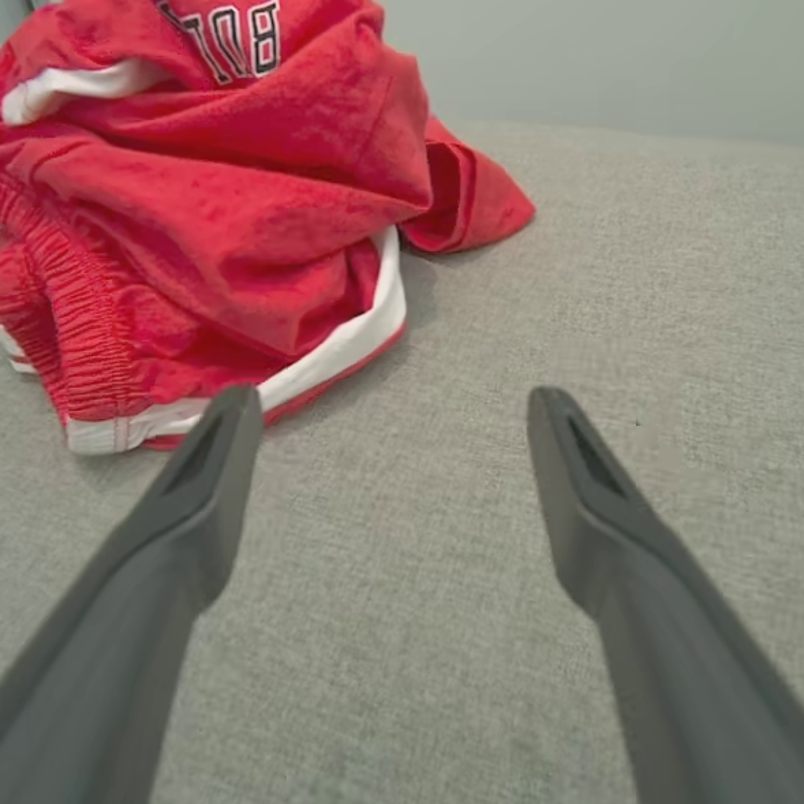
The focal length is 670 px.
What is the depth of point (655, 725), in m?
0.064
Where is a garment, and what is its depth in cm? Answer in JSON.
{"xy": [194, 145], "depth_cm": 22.1}
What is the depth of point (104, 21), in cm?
21.2
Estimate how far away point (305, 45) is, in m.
0.214
